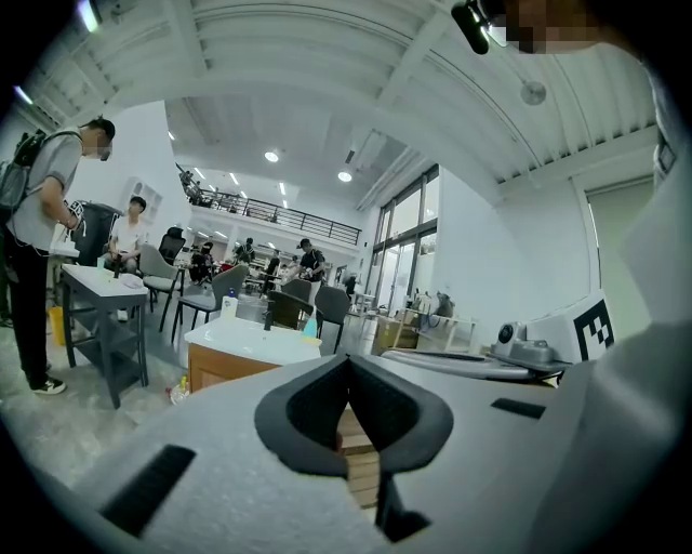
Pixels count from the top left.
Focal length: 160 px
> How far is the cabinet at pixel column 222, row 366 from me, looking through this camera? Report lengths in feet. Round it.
2
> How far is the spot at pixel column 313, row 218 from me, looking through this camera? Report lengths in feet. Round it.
20
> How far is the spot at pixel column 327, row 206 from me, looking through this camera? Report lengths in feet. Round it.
21
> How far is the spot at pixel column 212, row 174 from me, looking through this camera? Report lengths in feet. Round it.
16
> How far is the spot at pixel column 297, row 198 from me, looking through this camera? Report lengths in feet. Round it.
20
